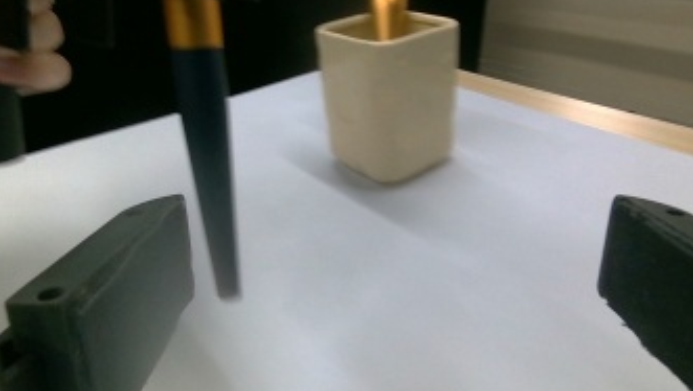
the surface at x=478, y=19 observed depth:
130.2 centimetres
range delta the surface at x=109, y=189 minus the surface at x=220, y=306:
12.5 centimetres
the surface at x=141, y=80 camera depth:
74.5 centimetres
lens-to-surface at x=369, y=143 distance:
32.3 centimetres
which nearer the surface at x=292, y=237 or the surface at x=417, y=1:
the surface at x=292, y=237
